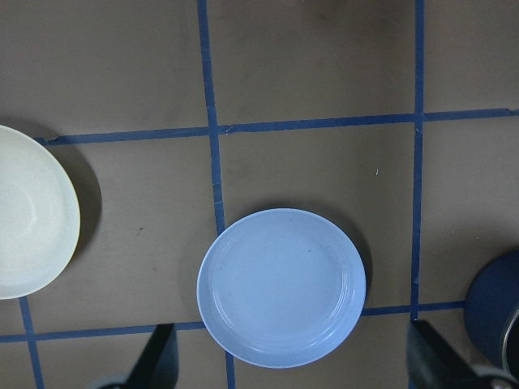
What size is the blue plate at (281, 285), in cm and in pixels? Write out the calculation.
Actual size ≈ 20.1 cm
Edge pixels: (197, 288), (365, 288)
Size in pixels = 365 − 197 = 168 px
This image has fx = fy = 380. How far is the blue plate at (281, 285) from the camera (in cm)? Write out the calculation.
Depth = focal length × actual size ÷ size in pixels = 380 × 20.1 ÷ 168 = 45.5 cm
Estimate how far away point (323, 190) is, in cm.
45.2
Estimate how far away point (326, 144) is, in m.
0.442
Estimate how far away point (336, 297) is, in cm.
47.3
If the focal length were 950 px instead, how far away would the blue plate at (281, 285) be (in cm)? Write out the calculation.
Depth = focal length × actual size ÷ size in pixels = 950 × 20.1 ÷ 168 = 113.7 cm
